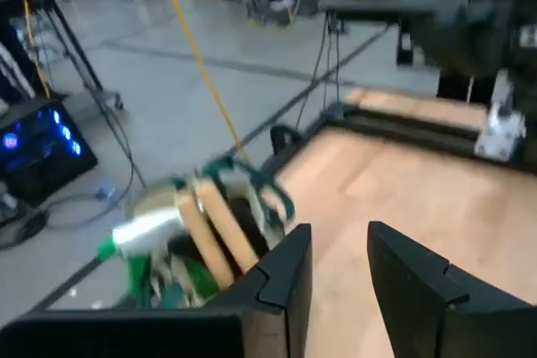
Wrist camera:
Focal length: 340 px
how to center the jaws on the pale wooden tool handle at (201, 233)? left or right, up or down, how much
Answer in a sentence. The alignment correction needed for the pale wooden tool handle at (201, 233) in the end effector's frame is 99 mm to the left and 88 mm down.
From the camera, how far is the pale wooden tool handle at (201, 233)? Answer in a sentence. Measured from the camera, the pale wooden tool handle at (201, 233) is 284 mm away.
